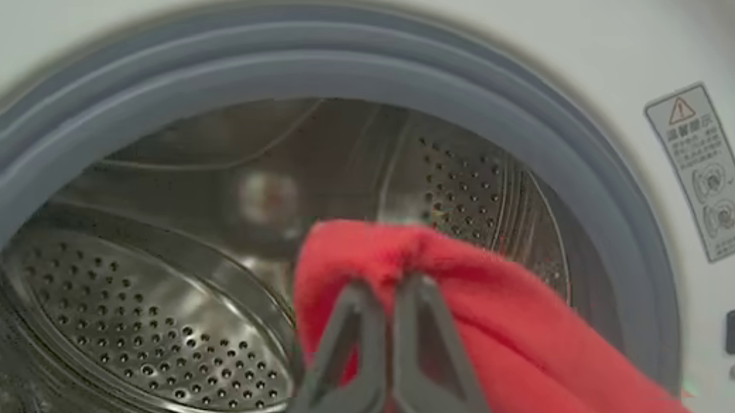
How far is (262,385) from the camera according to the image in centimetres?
70.9

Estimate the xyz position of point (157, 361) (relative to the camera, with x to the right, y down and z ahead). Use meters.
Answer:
(-0.207, 0.153, 0.691)

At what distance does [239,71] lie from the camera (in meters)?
0.246

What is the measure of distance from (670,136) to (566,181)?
0.161 ft

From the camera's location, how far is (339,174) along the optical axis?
667 millimetres

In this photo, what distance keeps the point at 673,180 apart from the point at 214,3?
0.640 ft

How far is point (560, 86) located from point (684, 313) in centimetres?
12.6

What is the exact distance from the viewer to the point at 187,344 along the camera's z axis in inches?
27.17

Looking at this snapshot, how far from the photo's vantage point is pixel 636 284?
29.7cm

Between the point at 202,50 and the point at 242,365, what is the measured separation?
50.9cm

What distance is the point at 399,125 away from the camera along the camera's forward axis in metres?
0.661

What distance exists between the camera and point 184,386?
2.297ft

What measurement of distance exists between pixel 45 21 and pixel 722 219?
276 mm

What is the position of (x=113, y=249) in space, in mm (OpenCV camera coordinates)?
(-232, 40, 650)

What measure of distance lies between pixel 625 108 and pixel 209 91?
16.0 centimetres

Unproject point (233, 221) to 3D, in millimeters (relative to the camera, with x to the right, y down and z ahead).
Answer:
(-124, 14, 656)

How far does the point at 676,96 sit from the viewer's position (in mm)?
279

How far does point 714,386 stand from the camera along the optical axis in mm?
326
